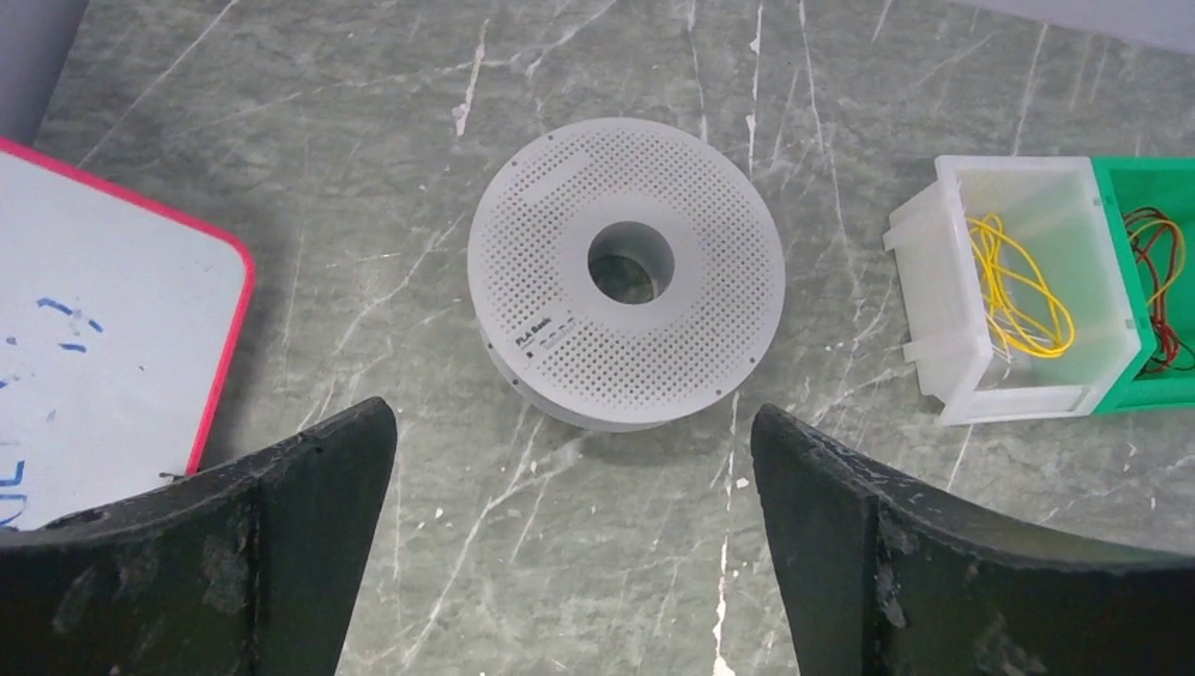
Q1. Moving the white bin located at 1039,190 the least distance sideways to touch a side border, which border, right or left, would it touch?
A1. right

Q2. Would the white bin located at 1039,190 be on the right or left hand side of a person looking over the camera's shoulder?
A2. right

